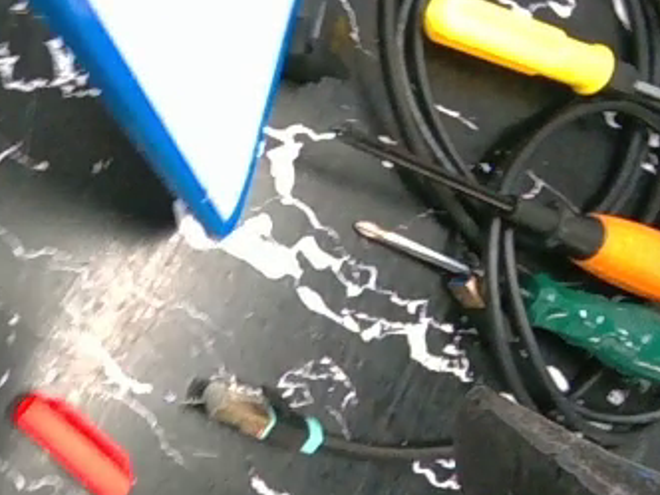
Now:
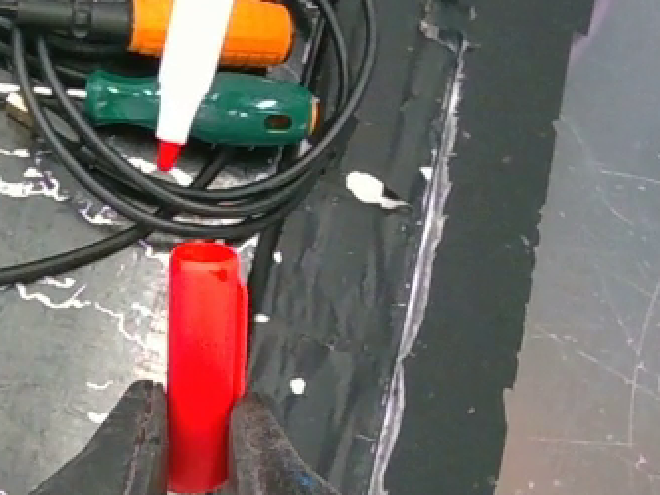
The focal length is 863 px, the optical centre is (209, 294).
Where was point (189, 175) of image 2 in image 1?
[566, 381]
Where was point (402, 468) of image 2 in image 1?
out of view
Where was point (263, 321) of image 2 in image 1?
out of view
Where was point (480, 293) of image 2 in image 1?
out of view
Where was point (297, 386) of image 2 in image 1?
out of view
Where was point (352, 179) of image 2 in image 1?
out of view
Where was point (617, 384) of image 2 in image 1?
out of view
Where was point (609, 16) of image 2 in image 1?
out of view
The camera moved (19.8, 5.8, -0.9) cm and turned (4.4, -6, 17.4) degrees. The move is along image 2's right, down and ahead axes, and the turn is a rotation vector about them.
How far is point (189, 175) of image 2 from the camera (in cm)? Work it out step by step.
Match in image 1: (566, 381)
Lens distortion: small
Corrected for the turn = (566, 381) rotated by (-4.4, 6, -17.4) degrees = (699, 322)
Parallax in x = 699 - 189 = 510 px
Pixels from centre = 699 - 209 = 490 px
Depth = (focal length * move right - pixels from centre * move ahead) / parallax = (863 * 19.8 - 490 * (-0.9)) / 510 = (17087.4 - (-441)) / 510 = 17528.4 / 510 = 34.4 cm
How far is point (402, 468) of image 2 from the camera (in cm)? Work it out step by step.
Match in image 1: out of view, so can't triangulate
Depth by eye: about 34.6 cm
